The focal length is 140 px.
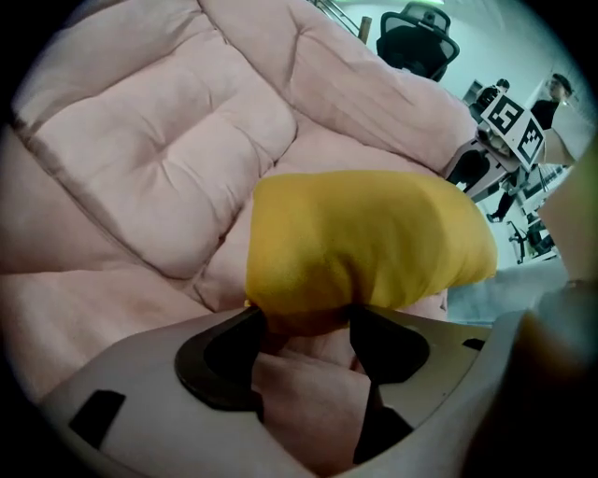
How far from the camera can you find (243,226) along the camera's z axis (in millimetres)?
196

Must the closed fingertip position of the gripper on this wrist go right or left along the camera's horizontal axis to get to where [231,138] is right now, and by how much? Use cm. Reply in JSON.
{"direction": "left", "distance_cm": 11.8}

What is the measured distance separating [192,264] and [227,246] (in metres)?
0.05

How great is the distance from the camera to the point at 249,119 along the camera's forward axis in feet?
0.60

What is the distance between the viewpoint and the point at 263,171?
23.7 centimetres

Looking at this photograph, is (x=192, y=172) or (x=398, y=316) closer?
(x=398, y=316)

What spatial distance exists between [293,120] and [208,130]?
0.16m

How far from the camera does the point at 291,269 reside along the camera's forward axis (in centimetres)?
9.9

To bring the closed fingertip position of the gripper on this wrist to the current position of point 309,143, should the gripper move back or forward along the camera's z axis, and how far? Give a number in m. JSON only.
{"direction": "forward", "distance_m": 0.132}

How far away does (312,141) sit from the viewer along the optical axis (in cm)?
24.2

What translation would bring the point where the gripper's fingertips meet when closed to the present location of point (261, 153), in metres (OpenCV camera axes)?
(-0.081, -0.199, 0.107)

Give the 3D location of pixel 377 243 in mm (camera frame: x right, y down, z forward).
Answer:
(64, 4, 113)

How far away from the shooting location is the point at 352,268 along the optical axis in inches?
4.10

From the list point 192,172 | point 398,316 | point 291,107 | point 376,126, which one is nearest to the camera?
point 398,316

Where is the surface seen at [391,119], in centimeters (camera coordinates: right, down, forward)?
(15.1, -20.6, 17.7)

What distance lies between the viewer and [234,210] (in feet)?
0.65

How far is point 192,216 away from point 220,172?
0.243 feet

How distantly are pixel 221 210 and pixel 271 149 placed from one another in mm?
142

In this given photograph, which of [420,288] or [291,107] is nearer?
[420,288]

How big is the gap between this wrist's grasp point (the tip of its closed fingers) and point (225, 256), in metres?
0.13

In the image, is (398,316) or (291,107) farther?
(291,107)

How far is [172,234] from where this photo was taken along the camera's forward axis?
12.5cm

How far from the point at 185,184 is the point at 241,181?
0.08 metres

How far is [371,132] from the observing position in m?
0.21

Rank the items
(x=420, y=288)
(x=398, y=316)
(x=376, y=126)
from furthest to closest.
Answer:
(x=376, y=126) → (x=420, y=288) → (x=398, y=316)

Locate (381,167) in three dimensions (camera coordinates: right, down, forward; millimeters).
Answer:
(141, -127, 220)

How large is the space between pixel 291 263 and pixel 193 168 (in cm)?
17.9
